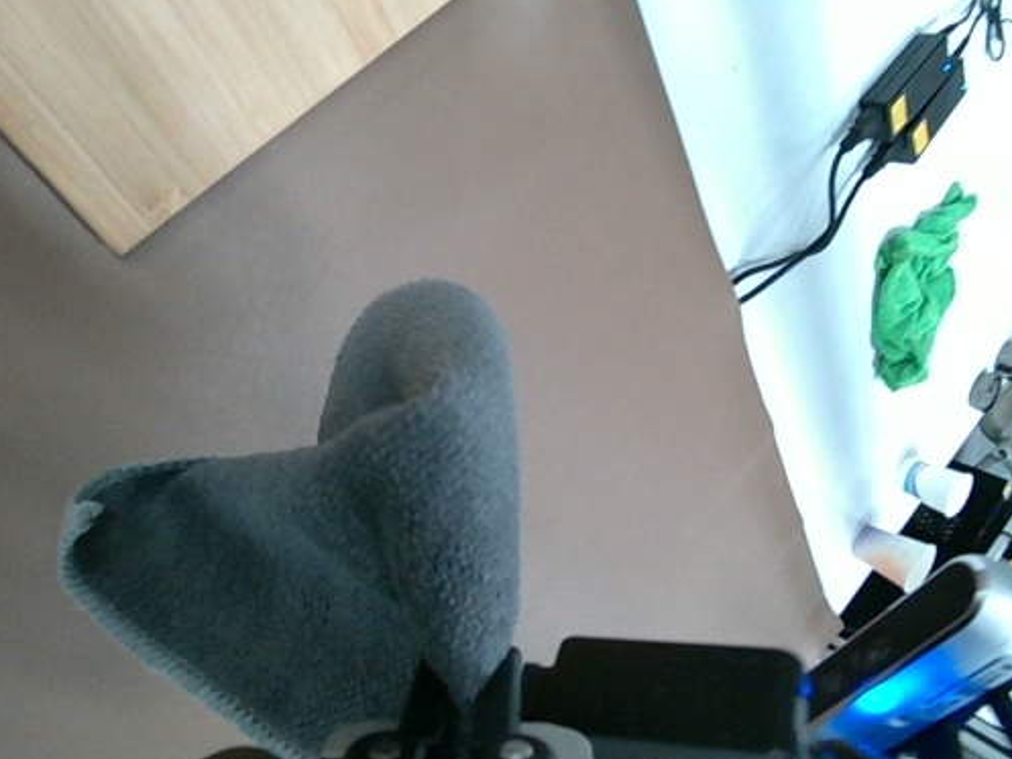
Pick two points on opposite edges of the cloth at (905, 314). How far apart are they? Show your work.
Actual span ≈ 21.7 cm
Edge pixels: (889, 386), (931, 208)
Span in the image = √((931 − 889)² + (386 − 208)²) = 183 px
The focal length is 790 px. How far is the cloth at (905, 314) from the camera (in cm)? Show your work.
Distance from the camera = focal length × actual span ÷ span in the image = 790 × 21.7 ÷ 183 = 93.7 cm
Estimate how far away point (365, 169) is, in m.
0.436
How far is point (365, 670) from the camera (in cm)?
15.3
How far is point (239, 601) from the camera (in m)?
0.164
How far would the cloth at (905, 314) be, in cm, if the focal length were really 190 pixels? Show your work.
Distance from the camera = focal length × actual span ÷ span in the image = 190 × 21.7 ÷ 183 = 22.5 cm
